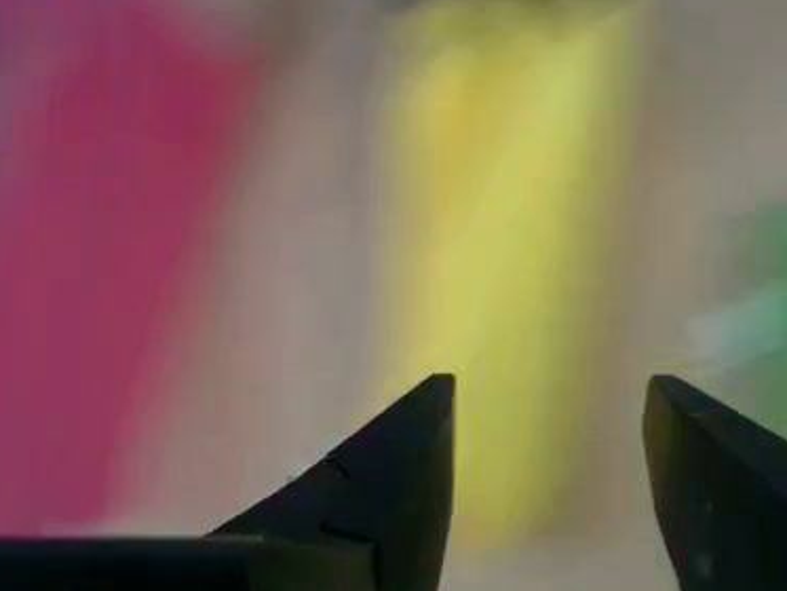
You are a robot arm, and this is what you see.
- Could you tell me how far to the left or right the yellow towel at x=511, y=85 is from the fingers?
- Left by 0.1 inches.
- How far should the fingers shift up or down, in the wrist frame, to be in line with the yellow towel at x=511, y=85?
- Up by 1.6 inches.
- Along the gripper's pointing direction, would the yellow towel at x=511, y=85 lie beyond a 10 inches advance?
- No.
